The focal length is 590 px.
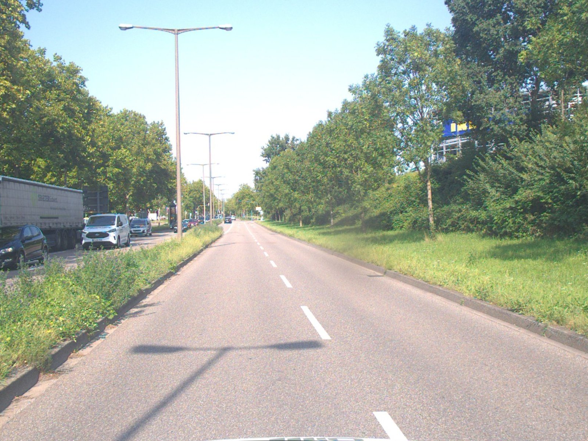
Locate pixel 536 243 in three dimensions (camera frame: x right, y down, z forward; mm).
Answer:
(7831, 705, 19299)

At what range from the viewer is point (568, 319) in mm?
8006

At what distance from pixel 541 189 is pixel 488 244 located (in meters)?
2.92

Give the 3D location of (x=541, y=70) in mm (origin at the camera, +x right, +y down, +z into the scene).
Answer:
(5292, -3058, 12751)

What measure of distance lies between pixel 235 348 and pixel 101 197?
5786 cm

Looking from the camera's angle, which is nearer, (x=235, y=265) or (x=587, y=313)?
(x=587, y=313)

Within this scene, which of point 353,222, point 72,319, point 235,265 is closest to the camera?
point 72,319

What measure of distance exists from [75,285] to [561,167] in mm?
16781

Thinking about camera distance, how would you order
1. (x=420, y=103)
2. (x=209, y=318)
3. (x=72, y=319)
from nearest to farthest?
(x=72, y=319), (x=209, y=318), (x=420, y=103)

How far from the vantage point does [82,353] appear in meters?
6.96

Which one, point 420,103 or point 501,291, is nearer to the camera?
point 501,291

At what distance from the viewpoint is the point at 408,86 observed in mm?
24466

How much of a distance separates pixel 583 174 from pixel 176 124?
17424 mm

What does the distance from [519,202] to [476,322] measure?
1417cm

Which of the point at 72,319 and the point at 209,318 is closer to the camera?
the point at 72,319

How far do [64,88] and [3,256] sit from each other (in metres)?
21.7

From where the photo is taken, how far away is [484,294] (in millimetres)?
10655

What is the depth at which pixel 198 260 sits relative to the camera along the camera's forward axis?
75.2 ft

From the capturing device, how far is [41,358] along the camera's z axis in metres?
5.68

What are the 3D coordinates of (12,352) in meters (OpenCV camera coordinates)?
(-2.64, 1.18, 5.54)

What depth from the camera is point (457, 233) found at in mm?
29378

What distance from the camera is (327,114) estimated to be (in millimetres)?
39820

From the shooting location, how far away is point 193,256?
2334 centimetres
